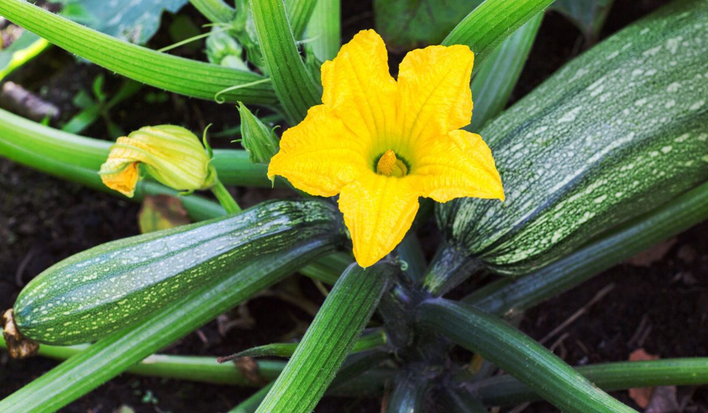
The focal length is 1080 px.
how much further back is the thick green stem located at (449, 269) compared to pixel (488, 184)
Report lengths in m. 0.165
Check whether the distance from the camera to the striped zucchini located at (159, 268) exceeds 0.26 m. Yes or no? yes
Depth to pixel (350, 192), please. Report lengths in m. 0.534
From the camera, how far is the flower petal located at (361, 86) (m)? 0.546
